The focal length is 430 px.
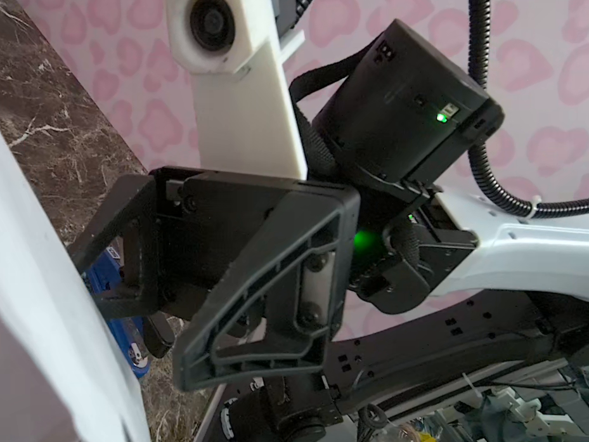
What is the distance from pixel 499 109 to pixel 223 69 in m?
0.141

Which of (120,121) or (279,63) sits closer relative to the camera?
(279,63)

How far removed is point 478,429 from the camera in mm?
1320

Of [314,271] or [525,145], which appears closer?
[314,271]

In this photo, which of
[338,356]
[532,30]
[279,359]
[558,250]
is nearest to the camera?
[279,359]

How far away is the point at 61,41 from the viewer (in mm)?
748

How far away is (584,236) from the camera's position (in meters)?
0.375

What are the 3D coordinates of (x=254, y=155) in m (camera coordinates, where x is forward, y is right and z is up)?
(0.198, -0.019, 0.027)

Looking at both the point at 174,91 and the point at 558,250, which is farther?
the point at 174,91

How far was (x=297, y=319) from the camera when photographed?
0.561 feet

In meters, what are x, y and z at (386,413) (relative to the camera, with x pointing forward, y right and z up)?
(0.820, 0.152, -0.322)

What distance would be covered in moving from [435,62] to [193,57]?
0.114 meters

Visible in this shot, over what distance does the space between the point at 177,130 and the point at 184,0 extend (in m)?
0.646

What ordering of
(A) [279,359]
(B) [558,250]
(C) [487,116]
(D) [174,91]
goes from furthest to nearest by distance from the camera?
(D) [174,91] > (B) [558,250] > (C) [487,116] > (A) [279,359]

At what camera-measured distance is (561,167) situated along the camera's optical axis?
74.3 centimetres

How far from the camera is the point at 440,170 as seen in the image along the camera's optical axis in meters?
0.260

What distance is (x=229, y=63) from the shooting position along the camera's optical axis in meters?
0.164

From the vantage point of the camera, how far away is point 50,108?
1.908 feet

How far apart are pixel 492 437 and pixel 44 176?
1335mm

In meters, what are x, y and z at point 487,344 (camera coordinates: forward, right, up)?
(0.455, 0.164, -0.108)

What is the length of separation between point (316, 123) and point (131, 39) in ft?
2.046

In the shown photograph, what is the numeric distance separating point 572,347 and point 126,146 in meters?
0.625

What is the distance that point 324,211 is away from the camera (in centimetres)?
16.2
